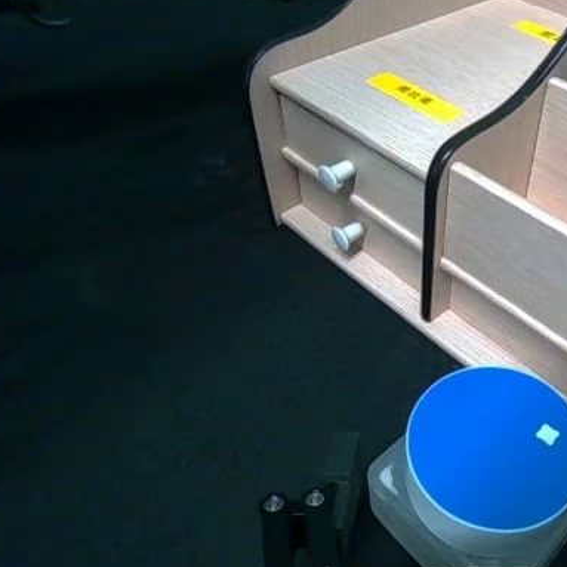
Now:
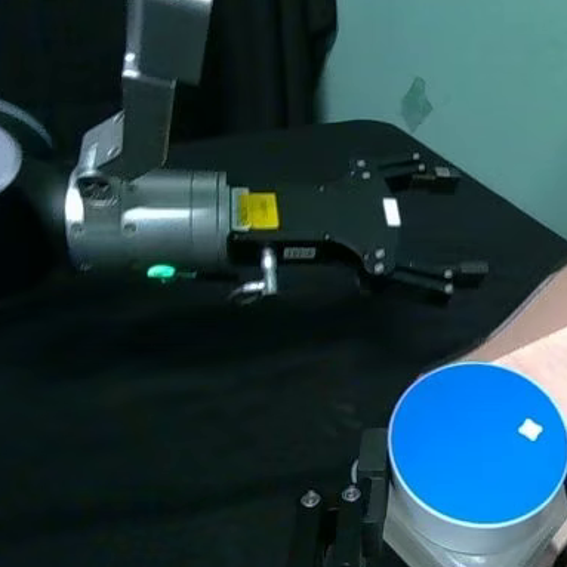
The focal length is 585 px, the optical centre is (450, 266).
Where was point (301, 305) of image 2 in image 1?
[156, 79]
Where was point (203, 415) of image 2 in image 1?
[45, 182]
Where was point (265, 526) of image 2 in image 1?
[127, 264]
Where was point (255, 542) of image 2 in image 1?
[116, 279]
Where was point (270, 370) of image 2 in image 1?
[122, 137]
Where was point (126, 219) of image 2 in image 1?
out of view
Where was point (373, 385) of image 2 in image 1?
[245, 137]
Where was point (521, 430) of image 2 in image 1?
moved
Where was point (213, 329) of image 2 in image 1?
[51, 109]
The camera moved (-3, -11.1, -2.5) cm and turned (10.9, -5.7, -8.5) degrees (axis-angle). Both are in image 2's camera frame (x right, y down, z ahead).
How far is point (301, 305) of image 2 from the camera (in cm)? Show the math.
Match in image 1: (156, 79)
Lens distortion: small
With the camera's turn undone = (156, 79) rotated by (-10.9, 5.7, 8.5) degrees = (257, 167)
Shift in y = 167 − 305 = -138 px
Pixels from centre = 167 − 266 = -99 px
Depth = (focal length × move down − pixels from centre × move ahead) ÷ shift = (585 × (-11.1) − (-99) × (-2.5)) ÷ (-138) = (-6493.5 − 247.5) ÷ (-138) = -6741 ÷ (-138) = 48.8 cm
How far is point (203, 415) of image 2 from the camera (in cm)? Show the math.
Match in image 1: (45, 182)
Lens distortion: too large to triangulate
Depth by eye ≈ 38.0 cm
